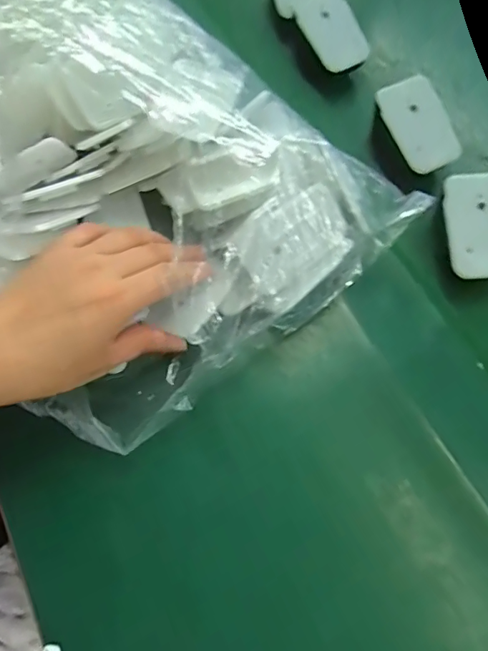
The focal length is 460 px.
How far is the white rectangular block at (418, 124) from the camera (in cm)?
32.6
